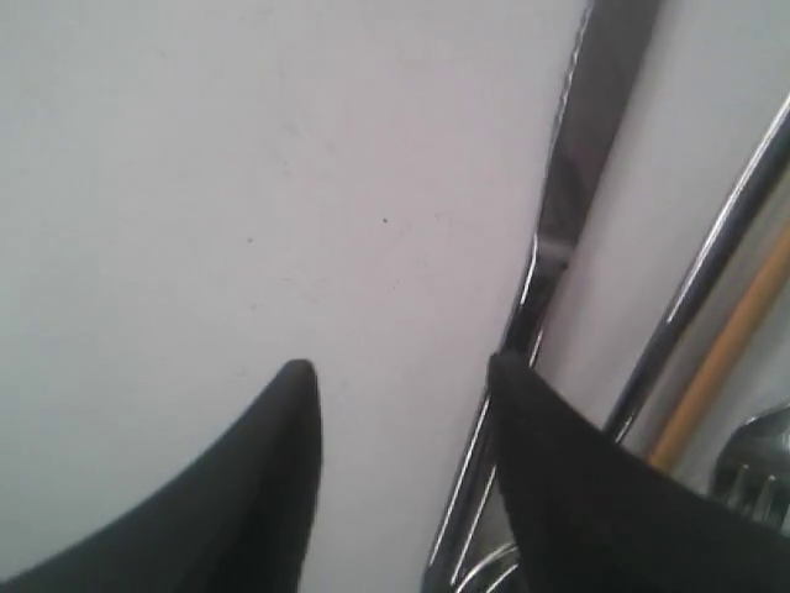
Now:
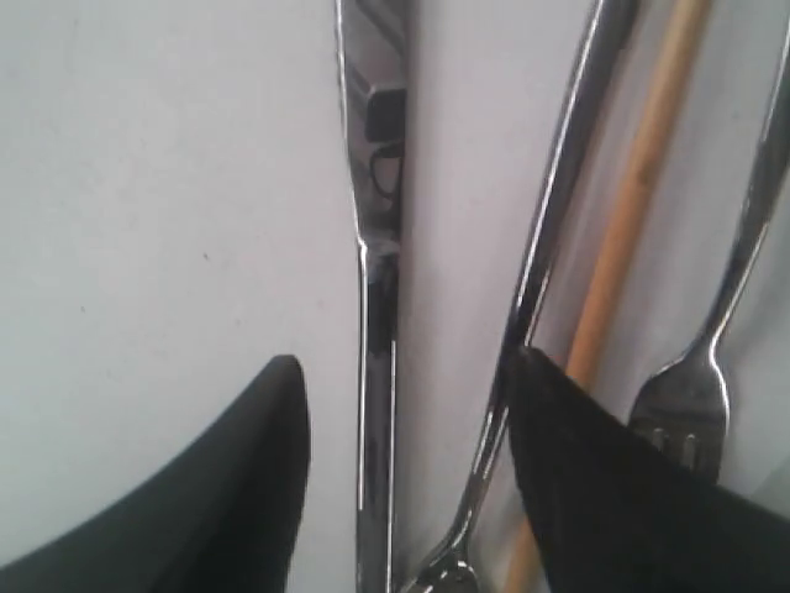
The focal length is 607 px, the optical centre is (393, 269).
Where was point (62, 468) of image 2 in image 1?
[173, 394]
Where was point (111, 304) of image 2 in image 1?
[272, 250]
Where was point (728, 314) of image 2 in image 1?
out of view
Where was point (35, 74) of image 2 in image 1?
[268, 24]
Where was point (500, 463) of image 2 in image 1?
hidden
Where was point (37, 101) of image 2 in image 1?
[262, 49]
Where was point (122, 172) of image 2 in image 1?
[322, 134]
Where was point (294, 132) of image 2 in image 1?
[491, 140]
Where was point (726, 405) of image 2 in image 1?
out of view
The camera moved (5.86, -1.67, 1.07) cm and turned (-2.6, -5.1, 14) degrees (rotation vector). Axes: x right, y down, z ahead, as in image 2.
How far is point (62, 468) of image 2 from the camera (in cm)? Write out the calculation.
Same point in image 1: (173, 394)
Lens distortion: small
Corrected for the turn = (173, 394) rotated by (2.6, 5.1, -14) degrees = (265, 404)
Parallax in x = 265 - 62 = 203 px
Pixels from centre = 265 - 393 = -128 px
Depth = (focal length * move right - pixels from centre * move ahead) / parallax = (607 * 5.86 - (-128) * 1.07) / 203 = (3557.02 - (-136.96)) / 203 = 3693.98 / 203 = 18.2 cm
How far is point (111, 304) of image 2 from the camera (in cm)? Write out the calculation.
Same point in image 1: (272, 250)
Lens distortion: small
Corrected for the turn = (272, 250) rotated by (2.6, 5.1, -14) degrees = (322, 246)
Parallax in x = 322 - 111 = 211 px
Pixels from centre = 322 - 393 = -71 px
Depth = (focal length * move right - pixels from centre * move ahead) / parallax = (607 * 5.86 - (-71) * 1.07) / 211 = (3557.02 - (-75.97)) / 211 = 3632.99 / 211 = 17.2 cm
